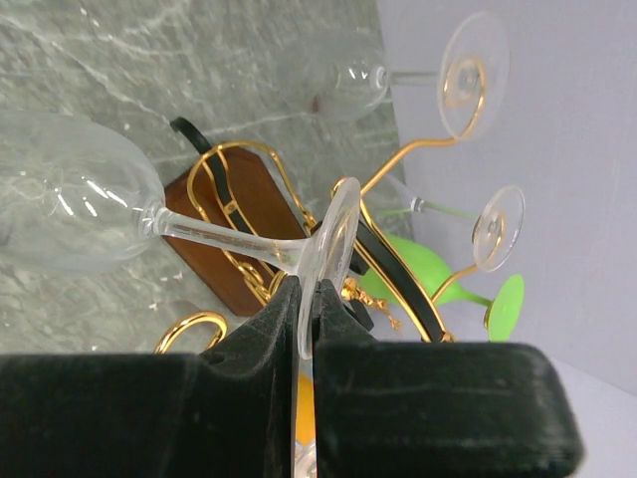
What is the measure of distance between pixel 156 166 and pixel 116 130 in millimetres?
48

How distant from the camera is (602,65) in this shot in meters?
0.37

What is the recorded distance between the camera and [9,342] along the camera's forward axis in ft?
1.13

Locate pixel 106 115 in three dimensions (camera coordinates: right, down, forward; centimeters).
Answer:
(-19.5, -10.8, 34.6)

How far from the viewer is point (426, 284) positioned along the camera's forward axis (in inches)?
17.24

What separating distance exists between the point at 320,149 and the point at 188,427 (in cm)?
50.5

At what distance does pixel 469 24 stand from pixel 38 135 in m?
0.21

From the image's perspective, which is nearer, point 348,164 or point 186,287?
point 186,287

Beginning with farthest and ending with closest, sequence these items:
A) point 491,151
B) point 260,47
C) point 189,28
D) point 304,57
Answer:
1. point 491,151
2. point 304,57
3. point 260,47
4. point 189,28

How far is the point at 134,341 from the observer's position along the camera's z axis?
42.2 centimetres

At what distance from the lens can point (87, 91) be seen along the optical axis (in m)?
0.33

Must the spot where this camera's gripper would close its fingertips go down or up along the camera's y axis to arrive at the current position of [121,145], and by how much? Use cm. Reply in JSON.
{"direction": "up", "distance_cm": 5.6}

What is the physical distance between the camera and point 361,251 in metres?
0.22

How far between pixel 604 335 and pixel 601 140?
26.9 centimetres

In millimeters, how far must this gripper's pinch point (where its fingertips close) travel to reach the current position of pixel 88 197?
97

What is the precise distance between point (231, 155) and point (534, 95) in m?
0.34

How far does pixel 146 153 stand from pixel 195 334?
0.719 feet

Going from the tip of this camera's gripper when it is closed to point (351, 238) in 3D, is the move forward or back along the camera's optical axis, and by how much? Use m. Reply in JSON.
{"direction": "forward", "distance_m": 0.020}

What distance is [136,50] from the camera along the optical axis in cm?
34.7

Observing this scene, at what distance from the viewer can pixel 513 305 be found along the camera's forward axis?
15.82 inches

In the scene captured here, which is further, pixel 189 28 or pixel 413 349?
pixel 189 28

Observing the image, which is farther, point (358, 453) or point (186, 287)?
point (186, 287)

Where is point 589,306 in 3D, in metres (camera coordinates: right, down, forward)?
(0.350, 0.093, 0.515)

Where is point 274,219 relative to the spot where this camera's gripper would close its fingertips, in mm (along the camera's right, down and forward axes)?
(-60, -37, 331)

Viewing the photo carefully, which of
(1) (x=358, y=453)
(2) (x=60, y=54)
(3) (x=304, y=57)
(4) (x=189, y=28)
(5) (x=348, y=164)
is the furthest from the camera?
(5) (x=348, y=164)

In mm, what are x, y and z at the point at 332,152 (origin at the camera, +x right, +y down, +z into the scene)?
(9, -113, 533)

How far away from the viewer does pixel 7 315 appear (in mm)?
338
